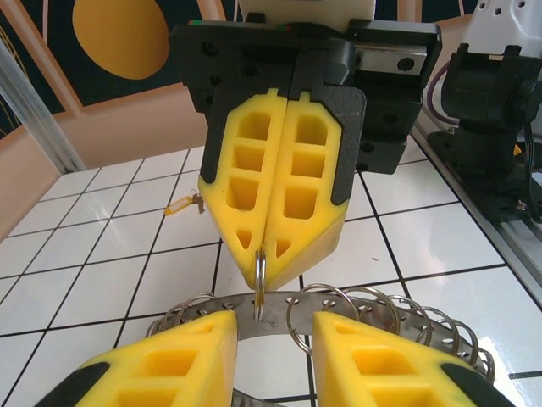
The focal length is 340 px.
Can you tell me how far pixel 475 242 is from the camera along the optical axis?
347mm

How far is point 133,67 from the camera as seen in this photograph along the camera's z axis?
66.6cm

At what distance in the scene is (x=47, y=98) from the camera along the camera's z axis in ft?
2.311

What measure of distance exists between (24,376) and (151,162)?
420mm

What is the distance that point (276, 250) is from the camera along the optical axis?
0.109 m

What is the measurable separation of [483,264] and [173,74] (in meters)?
0.623

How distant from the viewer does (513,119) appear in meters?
0.345

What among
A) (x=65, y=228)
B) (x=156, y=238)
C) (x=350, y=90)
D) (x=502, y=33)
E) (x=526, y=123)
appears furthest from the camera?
(x=65, y=228)

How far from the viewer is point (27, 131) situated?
27.78 inches

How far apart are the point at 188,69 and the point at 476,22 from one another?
0.340 metres

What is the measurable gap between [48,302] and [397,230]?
1.438 ft

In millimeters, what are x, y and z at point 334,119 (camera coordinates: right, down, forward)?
(22, -29, 113)

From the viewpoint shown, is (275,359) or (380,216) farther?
(380,216)

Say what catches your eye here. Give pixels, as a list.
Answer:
- small split ring (261, 297)

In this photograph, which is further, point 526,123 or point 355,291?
point 526,123

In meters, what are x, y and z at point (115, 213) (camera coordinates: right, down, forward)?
(-0.253, 0.013, 0.549)

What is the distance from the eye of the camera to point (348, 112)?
0.112 metres

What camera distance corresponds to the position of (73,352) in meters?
0.352
